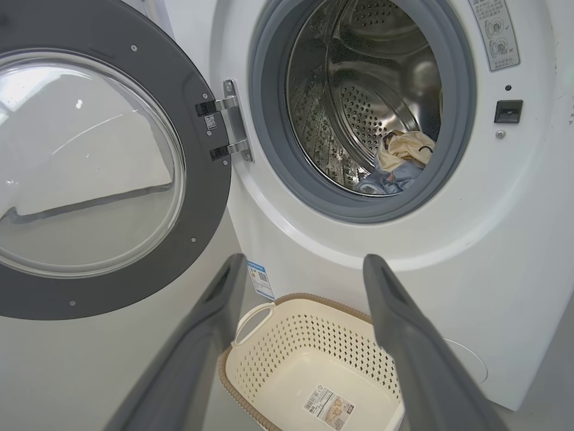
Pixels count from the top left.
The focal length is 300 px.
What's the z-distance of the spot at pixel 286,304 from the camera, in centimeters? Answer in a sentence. Relative to the camera, the spot at pixel 286,304 sits at a depth of 56.1 cm.
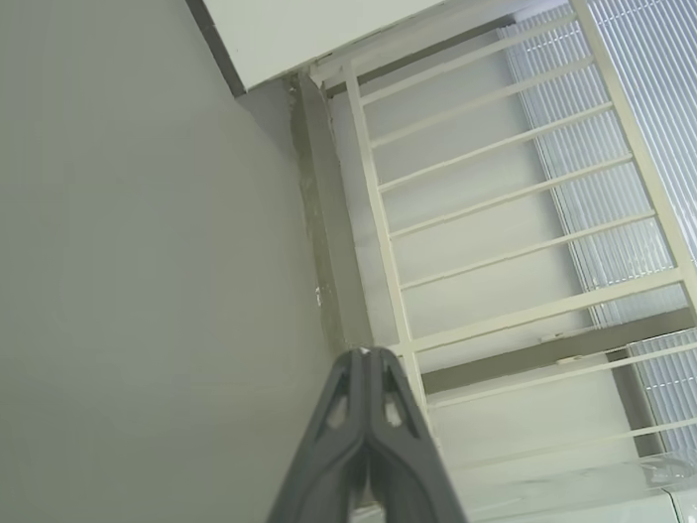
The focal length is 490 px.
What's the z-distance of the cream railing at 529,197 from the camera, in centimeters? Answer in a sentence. Relative to the camera, the cream railing at 529,197 sits at a depth of 125.8 cm.
